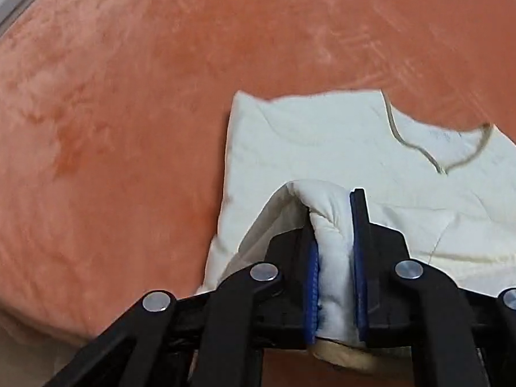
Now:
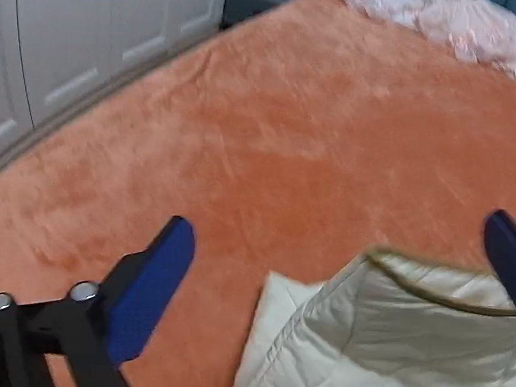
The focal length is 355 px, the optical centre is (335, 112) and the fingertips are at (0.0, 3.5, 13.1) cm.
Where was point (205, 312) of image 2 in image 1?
[180, 126]
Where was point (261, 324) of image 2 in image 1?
[237, 136]
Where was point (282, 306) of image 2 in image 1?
[253, 119]
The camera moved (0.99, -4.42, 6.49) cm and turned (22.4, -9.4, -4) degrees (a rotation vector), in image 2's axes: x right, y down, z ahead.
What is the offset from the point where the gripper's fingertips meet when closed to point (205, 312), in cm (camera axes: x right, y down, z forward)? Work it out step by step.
In image 1: (180, 126)
Lens distortion: too large to triangulate
Depth ≈ 27.0 cm
Right of the camera ≈ -11.8 cm
Down from the camera ≈ 18.2 cm
From the fingertips = (right, down, depth) − fingertips = (-11.8, 18.2, 27.0) − (0.0, 3.5, 13.1) = (-11.8, 14.7, 13.9) cm
Would the fingertips close on that exact spot? no
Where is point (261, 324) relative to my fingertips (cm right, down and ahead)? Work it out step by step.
In image 1: (237, 136)
Lens distortion: too large to triangulate
Depth ≈ 27.5 cm
Right of the camera ≈ -6.6 cm
Down from the camera ≈ 19.2 cm
From the fingertips = (right, down, depth) − fingertips = (-6.6, 19.2, 27.5) − (0.0, 3.5, 13.1) = (-6.6, 15.7, 14.4) cm
Would the fingertips close on that exact spot? no
